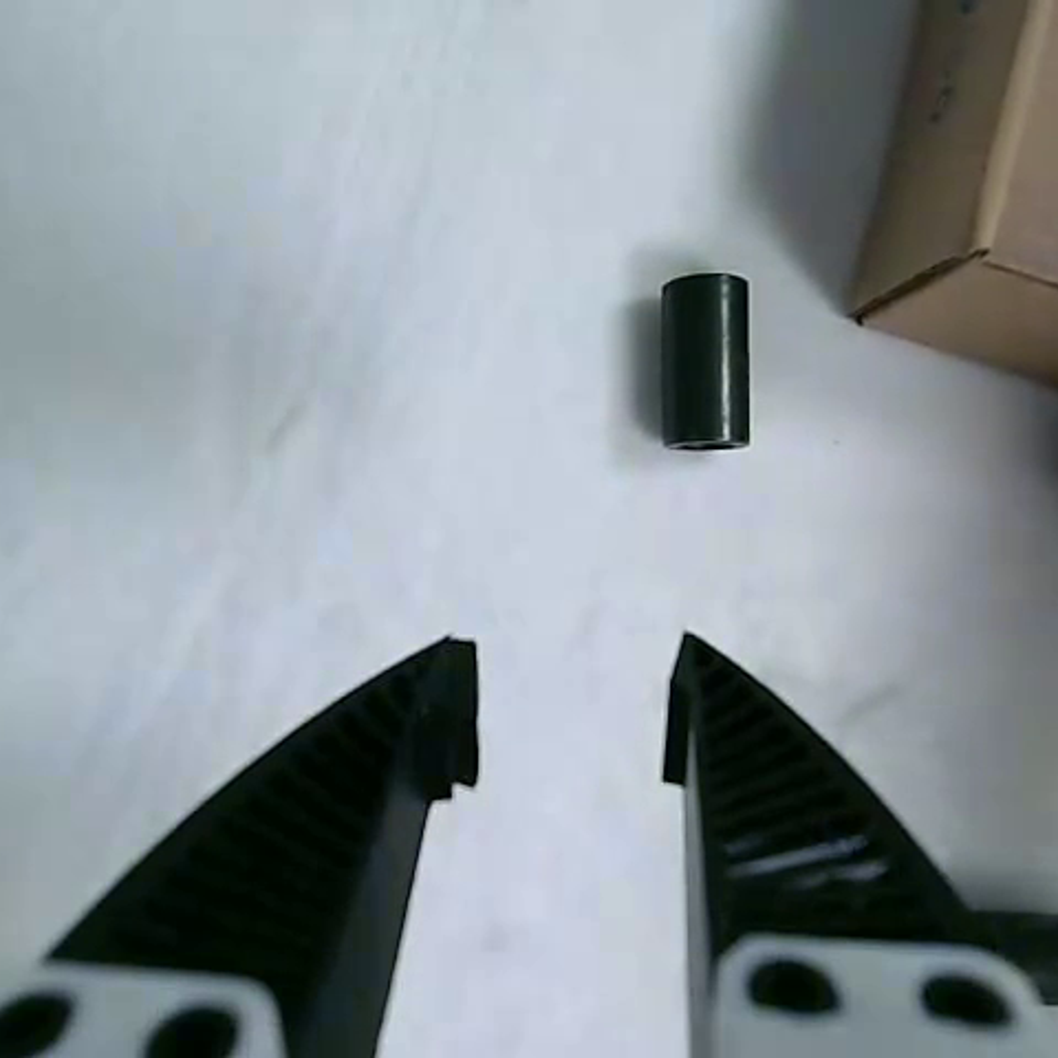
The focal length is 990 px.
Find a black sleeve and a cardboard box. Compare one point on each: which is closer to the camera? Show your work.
Black sleeve: at (708, 360), depth ≈ 21.1 cm
Cardboard box: at (1056, 199), depth ≈ 24.7 cm
Compare the depths: 21.1 < 24.7
Closer to the camera: black sleeve
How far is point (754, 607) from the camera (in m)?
0.227
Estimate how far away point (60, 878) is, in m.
0.207
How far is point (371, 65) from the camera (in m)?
0.231
